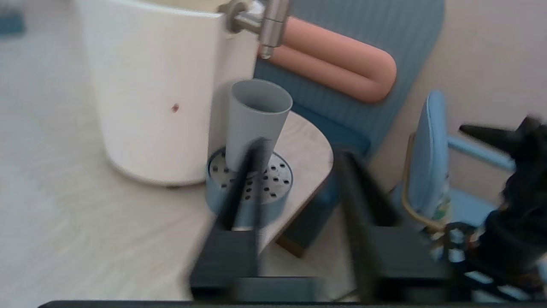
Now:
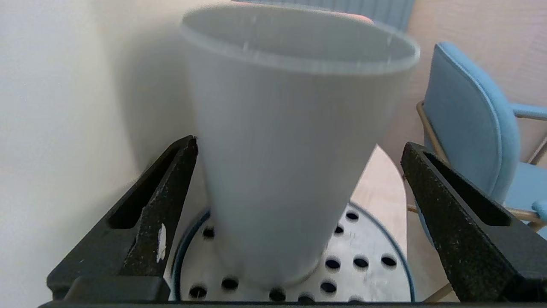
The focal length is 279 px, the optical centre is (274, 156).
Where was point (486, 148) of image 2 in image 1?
[424, 171]
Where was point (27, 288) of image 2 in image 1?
[160, 153]
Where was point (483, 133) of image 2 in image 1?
[425, 160]
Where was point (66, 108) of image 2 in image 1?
[192, 103]
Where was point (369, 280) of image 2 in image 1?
[274, 185]
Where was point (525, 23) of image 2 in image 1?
[517, 84]
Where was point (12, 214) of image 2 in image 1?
[169, 128]
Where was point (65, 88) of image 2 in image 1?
[194, 98]
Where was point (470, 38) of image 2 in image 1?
[469, 86]
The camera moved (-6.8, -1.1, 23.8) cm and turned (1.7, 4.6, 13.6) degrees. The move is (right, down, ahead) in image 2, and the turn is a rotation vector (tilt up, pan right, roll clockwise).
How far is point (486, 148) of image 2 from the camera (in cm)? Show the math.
In image 1: (424, 171)
Lens distortion: small
Without the rotation = (424, 171) rotated by (-1.7, -4.6, -13.6) degrees = (397, 147)
Parallax in x = 397 - 486 = -89 px
Pixels from centre = 397 - 274 = 123 px
Depth = (focal length * move right - pixels from centre * move ahead) / parallax = (279 * (-6.8) - 123 * 23.8) / (-89) = (-1897.2 - 2927.4) / (-89) = -4824.6 / (-89) = 54.2 cm
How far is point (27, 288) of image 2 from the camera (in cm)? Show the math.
In image 1: (160, 153)
Lens distortion: small
Without the rotation = (160, 153) rotated by (-1.7, -4.6, -13.6) degrees = (137, 192)
Parallax in x = 137 - 27 = 110 px
Pixels from centre = 137 - 274 = -137 px
Depth = (focal length * move right - pixels from centre * move ahead) / parallax = (279 * (-6.8) - (-137) * 23.8) / 110 = (-1897.2 - (-3260.6)) / 110 = 1363.4 / 110 = 12.4 cm
